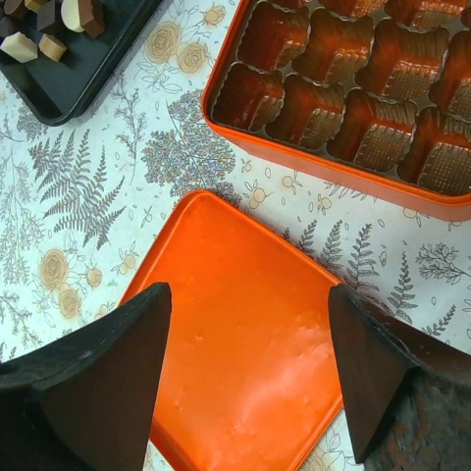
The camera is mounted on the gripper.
**Could the gripper sweep through the whole right half of the photo and hit the part of the black tray located at 58,87?**
No

**When adding a border on one side to centre the chocolate located at 52,22, which side gets the border, right or left?**
Left

